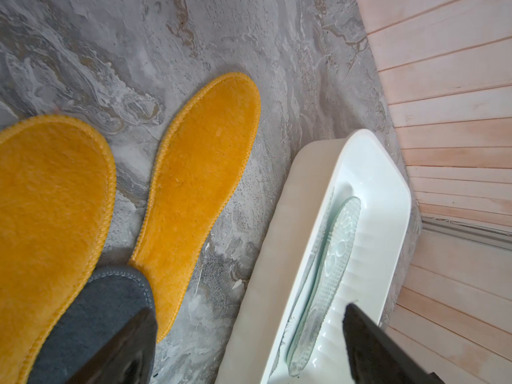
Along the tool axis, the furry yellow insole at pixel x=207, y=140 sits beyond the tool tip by 4.8 inches.
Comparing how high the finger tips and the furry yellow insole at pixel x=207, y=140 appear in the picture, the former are lower.
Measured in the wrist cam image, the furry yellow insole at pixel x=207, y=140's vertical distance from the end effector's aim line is 1.5 inches up.
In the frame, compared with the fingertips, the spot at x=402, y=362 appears lower.
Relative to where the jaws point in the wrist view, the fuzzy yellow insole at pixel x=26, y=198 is 1.1 inches up.
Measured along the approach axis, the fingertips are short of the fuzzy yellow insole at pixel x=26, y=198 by 1.9 inches.
